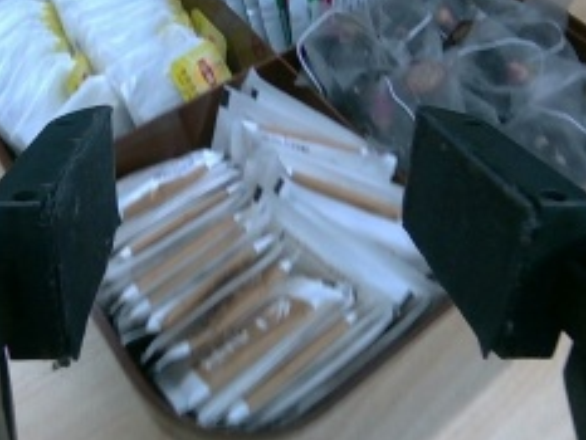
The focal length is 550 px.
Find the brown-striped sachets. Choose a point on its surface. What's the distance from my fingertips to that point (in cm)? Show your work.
Where the fingertips would meet: at (248, 140), depth: about 10.8 cm
Brown-striped sachets: at (257, 277), depth: about 19.2 cm
Forward = object depth - fingertip depth = 19.2 - 10.8 = 8.4 cm
Right of the fingertips: about 0.7 cm
Down from the fingertips: about 4.5 cm
Distance = sqrt(forward^2 + right^2 + down^2) = sqrt(8.4^2 + 0.7^2 + 4.5^2) = 9.6 cm
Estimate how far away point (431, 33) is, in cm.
25.4
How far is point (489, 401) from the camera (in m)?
0.222
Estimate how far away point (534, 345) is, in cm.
7.9
